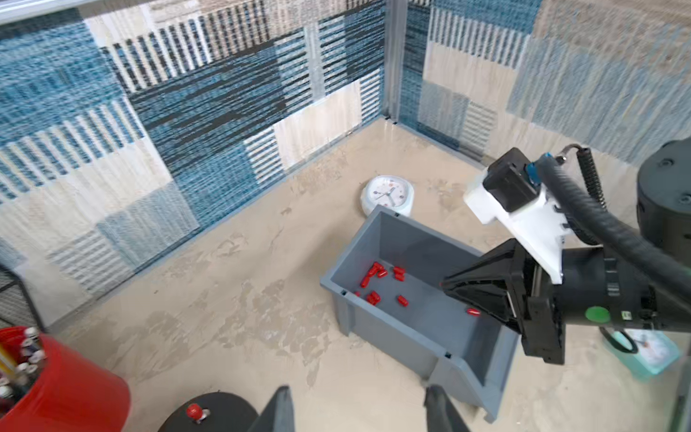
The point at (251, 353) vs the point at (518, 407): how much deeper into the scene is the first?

0.071 m

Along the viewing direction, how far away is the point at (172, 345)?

0.484 m

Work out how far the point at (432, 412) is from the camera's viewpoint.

0.090 m

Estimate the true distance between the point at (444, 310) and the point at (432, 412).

0.426 m

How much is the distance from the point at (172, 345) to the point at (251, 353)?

0.121 m

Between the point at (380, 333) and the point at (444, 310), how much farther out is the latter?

0.074 m

